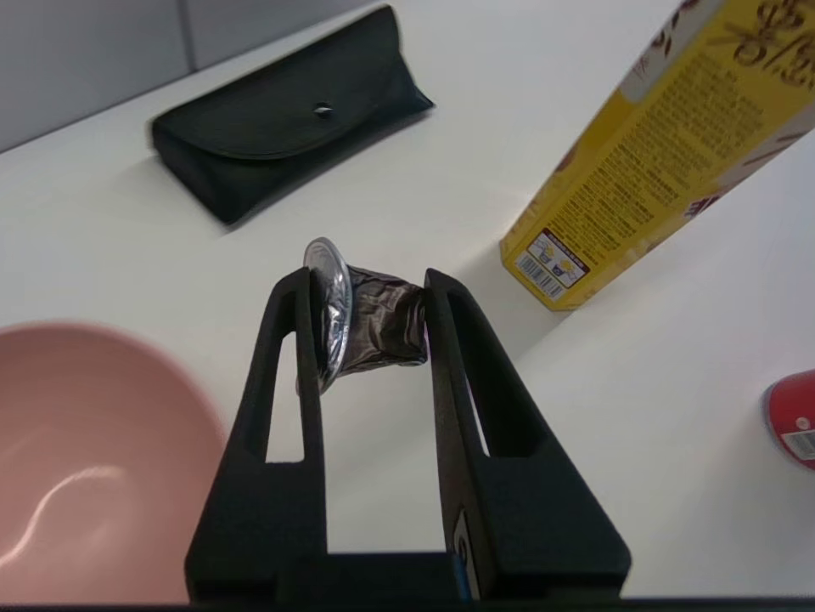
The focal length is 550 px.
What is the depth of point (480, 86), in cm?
38.3
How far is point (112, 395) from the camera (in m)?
0.247
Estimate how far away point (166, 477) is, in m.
0.254
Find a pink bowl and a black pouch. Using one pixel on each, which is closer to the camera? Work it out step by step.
Pink bowl: at (12, 490), depth ≈ 24.6 cm
Black pouch: at (245, 141), depth ≈ 31.8 cm
Compare the depths: 24.6 < 31.8
Closer: pink bowl
